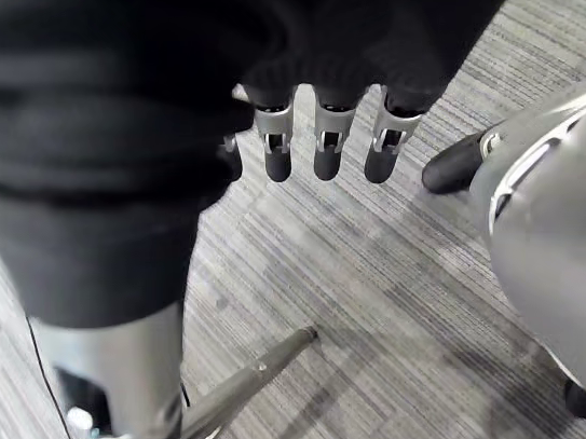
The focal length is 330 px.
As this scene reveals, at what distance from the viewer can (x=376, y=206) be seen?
1.943ft

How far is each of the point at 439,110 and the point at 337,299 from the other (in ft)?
1.193

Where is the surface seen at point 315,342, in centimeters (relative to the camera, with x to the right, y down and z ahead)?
(4.3, 23.3, 60.8)

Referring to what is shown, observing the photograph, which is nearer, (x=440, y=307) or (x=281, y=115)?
(x=281, y=115)

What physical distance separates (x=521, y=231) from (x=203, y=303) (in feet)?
2.049

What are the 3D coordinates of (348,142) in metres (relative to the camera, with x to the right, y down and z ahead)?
(0.099, -0.138, 0.614)

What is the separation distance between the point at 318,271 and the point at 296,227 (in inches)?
3.75

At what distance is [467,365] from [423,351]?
68mm

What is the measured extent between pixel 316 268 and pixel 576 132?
47.6cm

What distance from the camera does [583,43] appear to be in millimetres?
514

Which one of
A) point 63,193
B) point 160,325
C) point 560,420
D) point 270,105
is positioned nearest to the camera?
point 63,193

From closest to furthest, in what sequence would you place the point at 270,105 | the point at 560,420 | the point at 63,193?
the point at 63,193 → the point at 270,105 → the point at 560,420

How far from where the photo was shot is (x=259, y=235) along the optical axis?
0.656 meters

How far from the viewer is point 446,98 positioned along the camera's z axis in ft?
1.858

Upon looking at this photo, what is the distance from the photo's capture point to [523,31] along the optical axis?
0.538 m

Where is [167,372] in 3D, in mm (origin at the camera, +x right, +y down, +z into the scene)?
(-32, 39, 79)

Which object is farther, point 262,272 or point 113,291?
point 262,272

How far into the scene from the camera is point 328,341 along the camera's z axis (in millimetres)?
601

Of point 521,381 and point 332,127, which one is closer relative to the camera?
point 332,127

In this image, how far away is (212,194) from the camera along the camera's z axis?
0.209 ft

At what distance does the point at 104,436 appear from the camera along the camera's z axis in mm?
76

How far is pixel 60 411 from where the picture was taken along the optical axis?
76.9 cm

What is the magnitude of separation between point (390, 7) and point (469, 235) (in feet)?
1.816
